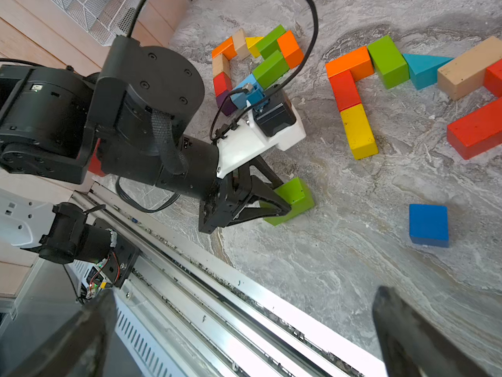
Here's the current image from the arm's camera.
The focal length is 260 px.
<question>What is the fingertip distance to the blue cube at (428, 217), in mm?</question>
<answer>About 232 mm.</answer>
<question>What is the forward (approach-axis) distance from the jaw tips to the green block at (391, 67), in mm?</question>
<answer>It's 290 mm.</answer>
<question>How far is it from the fingertips to the yellow brick at (362, 144), in mm?</question>
<answer>Around 270 mm to the yellow brick at (362, 144).</answer>
<question>In the gripper's frame, what's the up/down move from the current aim to the green block at (391, 67), in mm?</question>
<answer>That's 29 mm up, gripper frame.</answer>
<question>Is the green block at (391, 67) right of the gripper or left of it?</question>
<answer>That's right.</answer>
